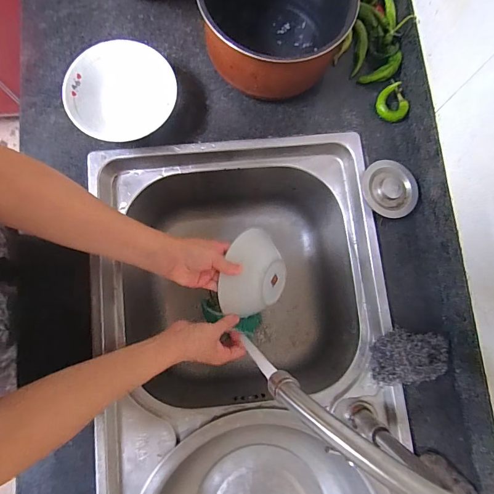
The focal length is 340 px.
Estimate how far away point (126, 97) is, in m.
0.464
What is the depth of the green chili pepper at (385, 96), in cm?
52.0
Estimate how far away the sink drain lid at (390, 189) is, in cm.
49.5
